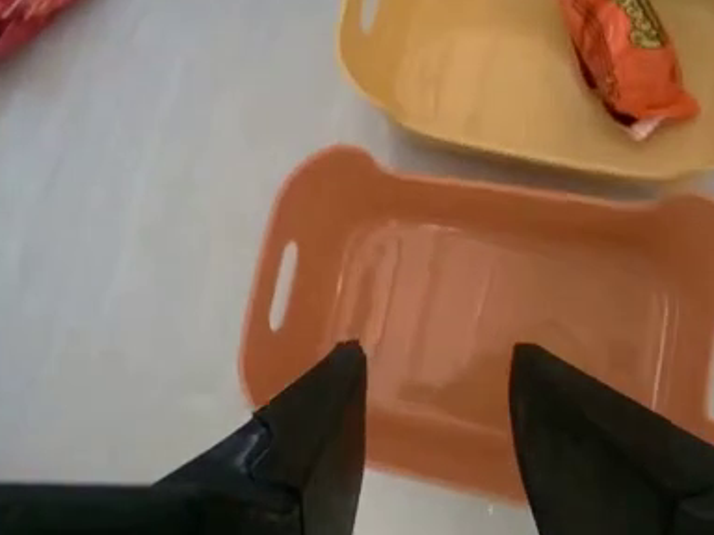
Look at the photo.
Now determine: point (67, 106) or point (473, 54), which is farther from the camera? Tell me briefly.
Answer:
Farther: point (67, 106)
Now determine: point (512, 95) or point (170, 138), which is farther from the camera? Answer in a sentence.
Answer:
I think point (170, 138).
How far off is point (512, 95) from point (473, 54)? Tell me briefly.
Answer:
About 2.6 cm.
